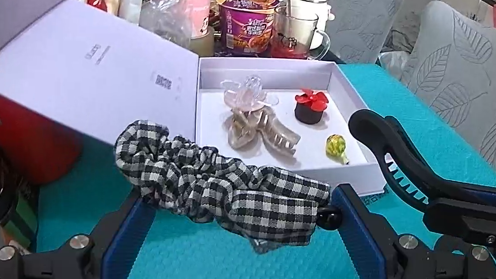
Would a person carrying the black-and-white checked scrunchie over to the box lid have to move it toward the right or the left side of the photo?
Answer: Left
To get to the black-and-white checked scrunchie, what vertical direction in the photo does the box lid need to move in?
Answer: Down
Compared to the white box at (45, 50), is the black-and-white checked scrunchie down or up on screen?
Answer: Down
